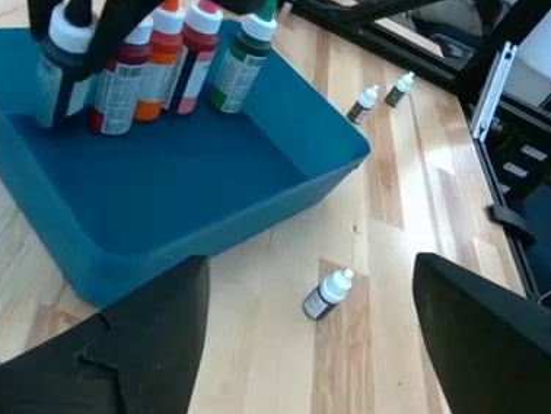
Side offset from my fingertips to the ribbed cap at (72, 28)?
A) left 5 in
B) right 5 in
A
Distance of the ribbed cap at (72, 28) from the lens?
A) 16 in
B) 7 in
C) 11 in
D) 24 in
C
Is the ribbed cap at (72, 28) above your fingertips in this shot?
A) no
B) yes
B
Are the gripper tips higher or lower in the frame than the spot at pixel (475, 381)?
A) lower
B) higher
B
